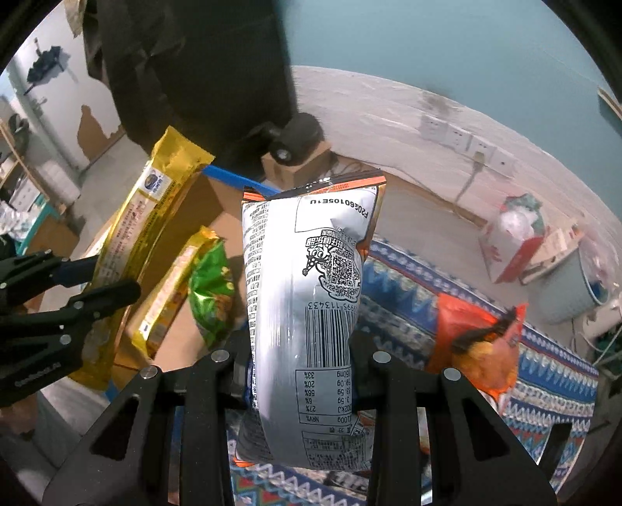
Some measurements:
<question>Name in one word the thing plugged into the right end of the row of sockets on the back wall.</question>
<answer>Plug</answer>
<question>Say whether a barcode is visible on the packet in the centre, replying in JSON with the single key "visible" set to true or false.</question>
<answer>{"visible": true}</answer>
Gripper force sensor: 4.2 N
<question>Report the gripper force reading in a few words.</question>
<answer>4.2 N</answer>
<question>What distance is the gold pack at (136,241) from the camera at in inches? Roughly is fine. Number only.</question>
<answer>5</answer>
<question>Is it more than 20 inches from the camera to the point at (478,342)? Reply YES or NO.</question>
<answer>NO</answer>
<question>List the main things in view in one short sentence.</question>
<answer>There is a silver packet in a black gripper, yellow packets, a green packet, a cardboard box, an orange packet, a patterned cloth and a bin.</answer>
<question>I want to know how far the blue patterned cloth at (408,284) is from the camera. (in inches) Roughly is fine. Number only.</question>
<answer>11</answer>
